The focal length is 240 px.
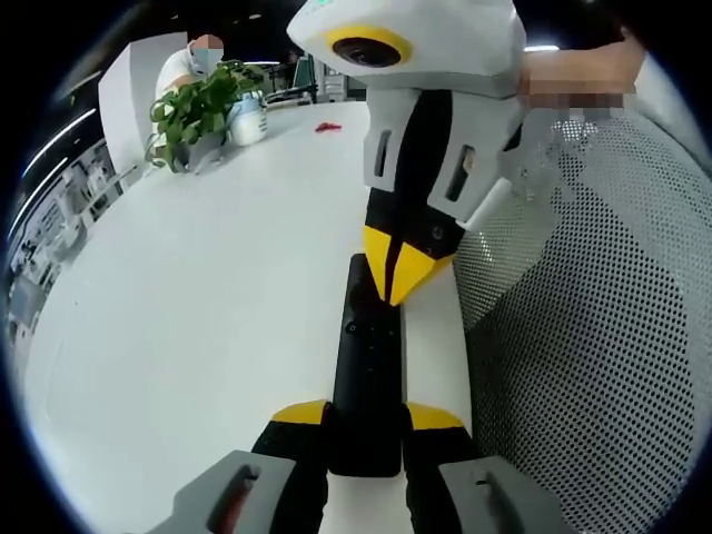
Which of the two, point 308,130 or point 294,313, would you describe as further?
point 308,130

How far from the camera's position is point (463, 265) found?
0.215 meters

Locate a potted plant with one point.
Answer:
(200, 106)

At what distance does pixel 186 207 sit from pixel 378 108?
381mm

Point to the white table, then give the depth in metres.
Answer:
[200, 289], 0.197 metres

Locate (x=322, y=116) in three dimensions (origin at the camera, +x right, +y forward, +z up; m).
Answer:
(-0.151, 0.663, 0.557)

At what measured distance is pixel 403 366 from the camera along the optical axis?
5.99 inches

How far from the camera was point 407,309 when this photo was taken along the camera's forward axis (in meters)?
0.181

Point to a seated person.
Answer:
(195, 61)

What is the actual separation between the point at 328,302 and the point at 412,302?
0.068m

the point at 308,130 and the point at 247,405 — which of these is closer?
the point at 247,405

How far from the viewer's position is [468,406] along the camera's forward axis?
0.135 meters

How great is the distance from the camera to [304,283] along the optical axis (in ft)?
0.668

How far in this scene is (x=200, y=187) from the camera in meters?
0.352

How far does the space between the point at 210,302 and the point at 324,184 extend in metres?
0.224

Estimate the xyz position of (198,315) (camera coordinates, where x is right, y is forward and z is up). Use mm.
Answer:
(-156, 178, -35)

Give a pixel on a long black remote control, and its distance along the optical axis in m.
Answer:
(367,367), 0.141 m

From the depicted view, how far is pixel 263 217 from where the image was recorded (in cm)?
27.1

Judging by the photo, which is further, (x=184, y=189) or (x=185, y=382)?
(x=184, y=189)

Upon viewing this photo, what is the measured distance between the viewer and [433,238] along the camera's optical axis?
0.122 meters

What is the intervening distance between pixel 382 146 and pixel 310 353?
0.144 m
